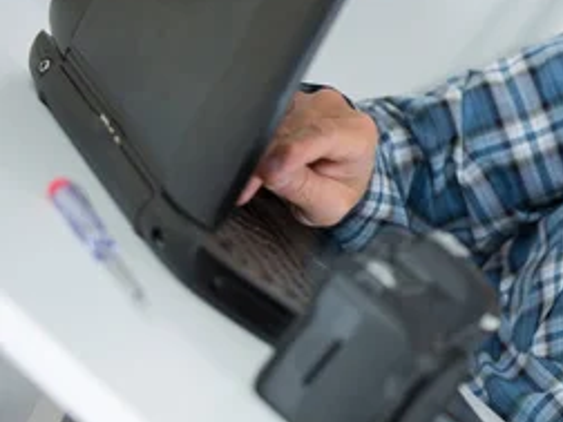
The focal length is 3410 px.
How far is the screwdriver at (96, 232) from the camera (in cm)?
178.4
